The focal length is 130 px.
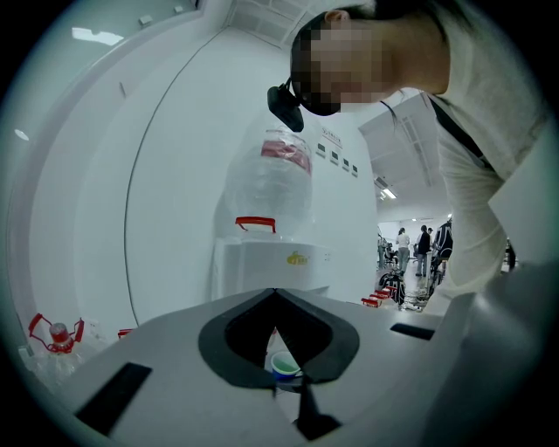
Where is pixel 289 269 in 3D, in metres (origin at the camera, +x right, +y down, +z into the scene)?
(0.022, 0.096, 0.260)

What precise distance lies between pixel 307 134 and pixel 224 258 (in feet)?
1.493

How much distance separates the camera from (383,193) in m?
4.461

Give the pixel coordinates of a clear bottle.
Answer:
[271,183]

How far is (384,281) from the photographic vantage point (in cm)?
182.3

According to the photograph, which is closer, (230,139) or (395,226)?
(230,139)

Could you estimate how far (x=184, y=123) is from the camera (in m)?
0.408

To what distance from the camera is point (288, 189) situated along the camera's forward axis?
0.349 meters

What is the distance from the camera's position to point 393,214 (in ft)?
16.370

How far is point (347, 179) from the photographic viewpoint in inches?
36.71

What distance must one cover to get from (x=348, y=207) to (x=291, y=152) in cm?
72.9

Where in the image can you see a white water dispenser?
[262,266]

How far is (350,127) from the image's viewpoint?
112.1 cm

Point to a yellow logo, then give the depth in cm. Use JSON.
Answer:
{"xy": [296, 258], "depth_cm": 27.1}

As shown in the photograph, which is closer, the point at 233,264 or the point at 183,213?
the point at 233,264

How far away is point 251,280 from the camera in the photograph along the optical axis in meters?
0.221

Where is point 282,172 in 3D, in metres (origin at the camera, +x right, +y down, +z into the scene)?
(0.010, -0.138, 0.343)

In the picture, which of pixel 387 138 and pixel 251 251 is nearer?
pixel 251 251

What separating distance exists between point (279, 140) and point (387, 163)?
460.8cm

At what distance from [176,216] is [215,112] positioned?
514mm
